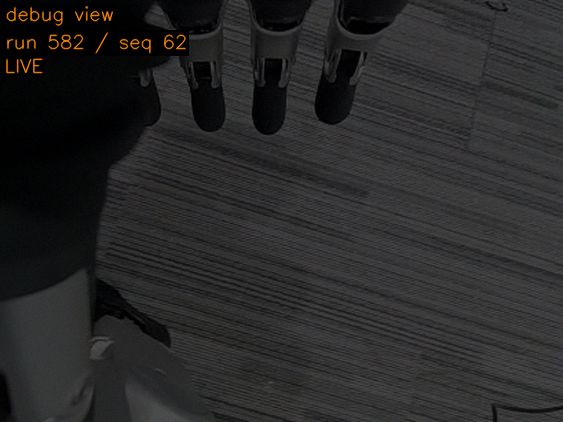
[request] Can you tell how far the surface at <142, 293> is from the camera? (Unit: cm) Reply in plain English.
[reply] Relative to the camera, the surface at <142, 293> sits at a depth of 53.3 centimeters.
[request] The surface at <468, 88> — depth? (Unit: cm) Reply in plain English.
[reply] Along the camera's viewing axis, the surface at <468, 88> is 67.0 centimeters out.
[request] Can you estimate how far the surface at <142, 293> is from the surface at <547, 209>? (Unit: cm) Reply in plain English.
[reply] As the crow flies, the surface at <547, 209> to the surface at <142, 293> is 57.7 centimeters.
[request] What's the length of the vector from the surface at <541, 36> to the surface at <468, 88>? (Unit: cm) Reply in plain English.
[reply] The estimated distance from the surface at <468, 88> to the surface at <541, 36> is 15.2 centimeters.
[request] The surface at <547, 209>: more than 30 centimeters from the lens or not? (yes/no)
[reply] yes
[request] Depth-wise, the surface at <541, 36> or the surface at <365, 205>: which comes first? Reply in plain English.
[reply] Between the surface at <541, 36> and the surface at <365, 205>, the one closer to the camera is the surface at <365, 205>.
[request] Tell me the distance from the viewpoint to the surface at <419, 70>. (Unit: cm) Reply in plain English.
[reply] The surface at <419, 70> lies at roughly 65.9 centimeters from the camera.
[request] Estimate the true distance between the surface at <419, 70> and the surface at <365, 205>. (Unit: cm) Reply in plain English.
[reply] From the surface at <419, 70> to the surface at <365, 205> it is 21.7 centimeters.
